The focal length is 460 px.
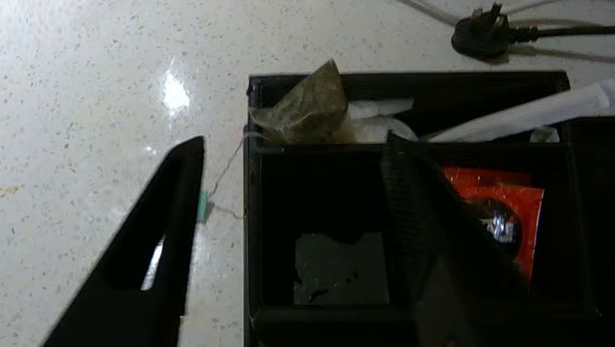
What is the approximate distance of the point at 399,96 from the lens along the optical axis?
247 mm

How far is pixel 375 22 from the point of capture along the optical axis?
0.373m

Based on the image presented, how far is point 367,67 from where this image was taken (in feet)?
1.166

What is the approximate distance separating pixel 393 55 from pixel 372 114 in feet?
0.435

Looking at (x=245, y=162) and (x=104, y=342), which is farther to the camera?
(x=245, y=162)

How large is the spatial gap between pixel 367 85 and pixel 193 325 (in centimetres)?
16.7

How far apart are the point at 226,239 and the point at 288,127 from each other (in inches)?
4.20

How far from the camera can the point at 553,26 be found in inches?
14.95

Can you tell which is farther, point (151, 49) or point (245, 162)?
point (151, 49)

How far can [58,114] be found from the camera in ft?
1.041

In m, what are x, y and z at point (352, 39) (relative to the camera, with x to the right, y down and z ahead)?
(0.035, -0.106, 0.365)

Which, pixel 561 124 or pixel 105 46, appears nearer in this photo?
pixel 561 124

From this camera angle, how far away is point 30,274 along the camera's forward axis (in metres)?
0.269

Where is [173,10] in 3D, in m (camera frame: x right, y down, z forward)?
(-0.111, -0.134, 0.364)

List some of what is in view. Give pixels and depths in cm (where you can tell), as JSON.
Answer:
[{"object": "tea bag", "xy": [310, 105], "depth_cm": 21.4}, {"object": "red packet", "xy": [494, 208], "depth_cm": 25.1}, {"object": "green tag", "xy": [204, 206]}]

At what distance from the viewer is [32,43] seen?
343mm

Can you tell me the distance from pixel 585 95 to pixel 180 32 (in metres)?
0.275

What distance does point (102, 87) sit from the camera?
1.081ft
